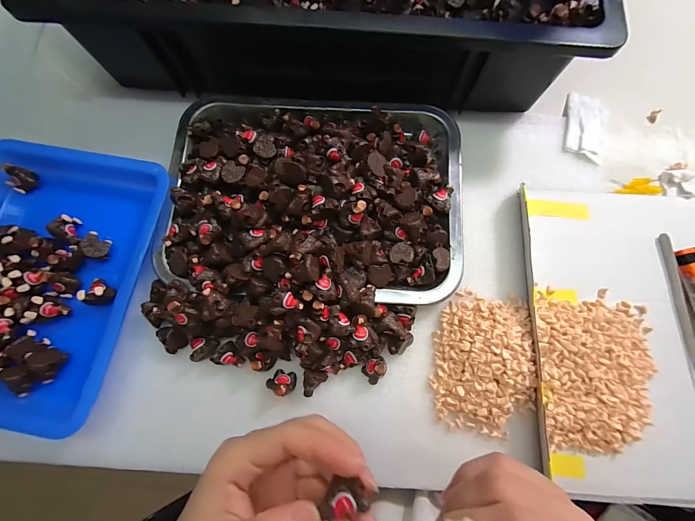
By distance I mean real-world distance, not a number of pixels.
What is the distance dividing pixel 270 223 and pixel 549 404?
254 mm

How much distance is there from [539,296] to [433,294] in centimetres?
9.2

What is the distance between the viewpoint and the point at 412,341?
0.247 metres

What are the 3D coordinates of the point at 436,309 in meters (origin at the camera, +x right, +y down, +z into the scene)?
(0.076, 0.042, 0.258)

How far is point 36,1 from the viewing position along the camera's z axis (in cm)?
23.8

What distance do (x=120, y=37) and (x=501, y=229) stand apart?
40.6 cm

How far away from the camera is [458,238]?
9.97 inches

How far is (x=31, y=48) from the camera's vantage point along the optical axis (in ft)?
1.085

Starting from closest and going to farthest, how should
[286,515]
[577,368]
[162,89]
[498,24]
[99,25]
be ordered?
[286,515]
[577,368]
[498,24]
[99,25]
[162,89]

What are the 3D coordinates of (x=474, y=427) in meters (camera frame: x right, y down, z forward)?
(0.099, 0.129, 0.232)

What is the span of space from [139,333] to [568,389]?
0.336m

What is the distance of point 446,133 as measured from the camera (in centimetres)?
27.8

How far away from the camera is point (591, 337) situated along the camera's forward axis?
22.8 cm

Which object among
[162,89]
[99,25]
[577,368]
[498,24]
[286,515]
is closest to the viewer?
[286,515]

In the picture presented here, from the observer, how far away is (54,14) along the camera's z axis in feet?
0.814

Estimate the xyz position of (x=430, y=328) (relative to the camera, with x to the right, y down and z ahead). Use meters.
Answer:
(0.070, 0.058, 0.254)

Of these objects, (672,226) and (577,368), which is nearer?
(577,368)

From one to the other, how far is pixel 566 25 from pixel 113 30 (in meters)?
0.394

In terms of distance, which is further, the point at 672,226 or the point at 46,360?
the point at 672,226

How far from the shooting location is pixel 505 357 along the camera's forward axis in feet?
0.734

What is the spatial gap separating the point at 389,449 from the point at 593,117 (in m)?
0.358

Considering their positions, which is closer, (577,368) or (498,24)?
(577,368)

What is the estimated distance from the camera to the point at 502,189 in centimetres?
28.4
